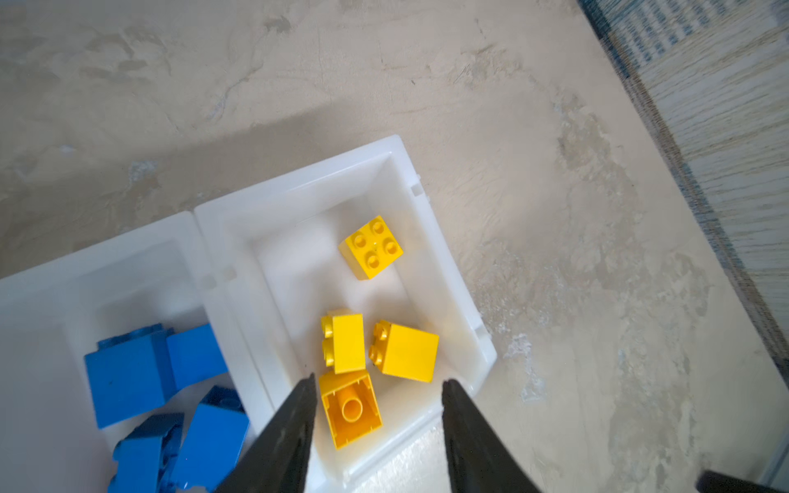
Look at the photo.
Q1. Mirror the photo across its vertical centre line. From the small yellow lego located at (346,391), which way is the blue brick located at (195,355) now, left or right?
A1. Right

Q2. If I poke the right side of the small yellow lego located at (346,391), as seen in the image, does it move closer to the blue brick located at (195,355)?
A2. Yes

